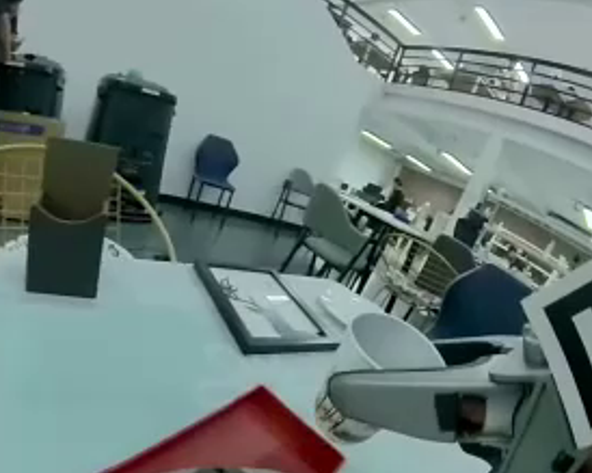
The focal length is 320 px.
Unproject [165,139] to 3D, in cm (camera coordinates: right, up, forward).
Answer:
(-92.3, 74.8, 228.9)

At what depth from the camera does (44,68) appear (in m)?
1.65

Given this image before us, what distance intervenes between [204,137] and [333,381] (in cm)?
318.4

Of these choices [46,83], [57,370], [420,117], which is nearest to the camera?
[57,370]

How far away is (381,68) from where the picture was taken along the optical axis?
18.091ft

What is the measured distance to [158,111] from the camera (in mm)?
2183

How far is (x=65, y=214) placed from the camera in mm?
310

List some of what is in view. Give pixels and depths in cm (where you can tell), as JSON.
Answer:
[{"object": "tray", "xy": [221, 439], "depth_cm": 21.5}, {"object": "cup", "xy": [394, 344]}]

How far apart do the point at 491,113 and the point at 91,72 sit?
4557mm

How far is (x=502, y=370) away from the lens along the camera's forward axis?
13.3 cm

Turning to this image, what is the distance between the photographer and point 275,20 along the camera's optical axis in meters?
3.07

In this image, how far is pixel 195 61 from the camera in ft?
9.11

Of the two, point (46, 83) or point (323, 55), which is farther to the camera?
point (323, 55)

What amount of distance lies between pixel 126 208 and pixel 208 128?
4.032ft

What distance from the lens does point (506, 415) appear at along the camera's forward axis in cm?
12.4

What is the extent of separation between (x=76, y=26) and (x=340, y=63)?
2.66 m

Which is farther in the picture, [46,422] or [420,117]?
[420,117]

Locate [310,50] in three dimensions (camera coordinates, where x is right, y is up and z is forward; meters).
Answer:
(0.206, 1.953, 3.404)
